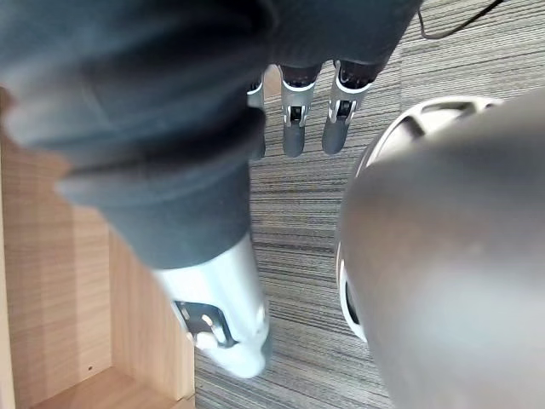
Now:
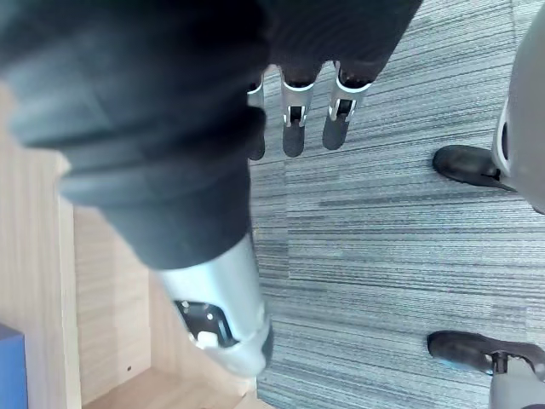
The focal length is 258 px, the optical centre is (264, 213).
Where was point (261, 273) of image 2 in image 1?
hidden
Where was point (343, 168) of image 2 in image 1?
[265, 215]
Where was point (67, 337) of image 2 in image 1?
[9, 361]
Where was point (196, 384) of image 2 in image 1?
[144, 386]
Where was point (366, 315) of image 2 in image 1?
[277, 343]
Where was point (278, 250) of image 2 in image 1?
hidden
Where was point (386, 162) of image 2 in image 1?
[296, 215]
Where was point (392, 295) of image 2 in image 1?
[296, 329]
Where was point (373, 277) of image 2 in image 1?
[283, 312]
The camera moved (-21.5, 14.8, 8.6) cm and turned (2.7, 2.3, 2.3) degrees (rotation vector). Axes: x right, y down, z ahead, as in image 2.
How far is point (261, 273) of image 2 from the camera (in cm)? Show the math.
Same point in image 1: hidden, so can't triangulate
Depth ≈ 73.1 cm
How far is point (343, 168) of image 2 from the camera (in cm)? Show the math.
Same point in image 1: (265, 215)
Lens distortion: small
Without the rotation = (265, 215) rotated by (-2.7, -2.3, -2.3) degrees = (255, 227)
Disparity in x = 255 - 343 = -88 px
Pixels from centre = 255 - 264 = -9 px
Depth = (focal length · move right - pixels from centre · move ahead) / disparity = (258 · (-21.5) - (-9) · 8.6) / (-88) = (-5547 - (-77.4)) / (-88) = -5469.6 / (-88) = 62.2 cm
